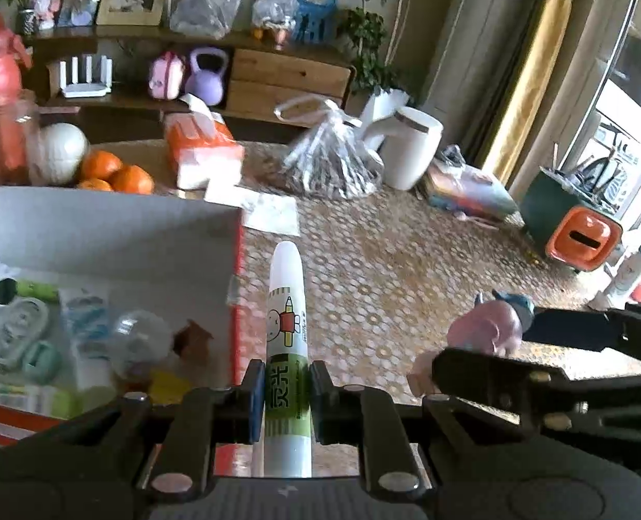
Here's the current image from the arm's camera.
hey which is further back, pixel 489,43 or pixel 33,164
pixel 489,43
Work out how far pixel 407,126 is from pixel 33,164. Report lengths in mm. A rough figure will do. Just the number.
550
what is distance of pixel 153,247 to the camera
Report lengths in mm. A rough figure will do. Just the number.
344
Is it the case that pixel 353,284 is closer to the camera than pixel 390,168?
Yes.
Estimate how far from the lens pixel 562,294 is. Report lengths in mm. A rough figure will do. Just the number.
598
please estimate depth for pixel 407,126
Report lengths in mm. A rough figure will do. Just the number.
611
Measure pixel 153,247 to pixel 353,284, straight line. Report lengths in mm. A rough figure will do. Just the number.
236
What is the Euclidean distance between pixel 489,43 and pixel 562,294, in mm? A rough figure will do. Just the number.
1301
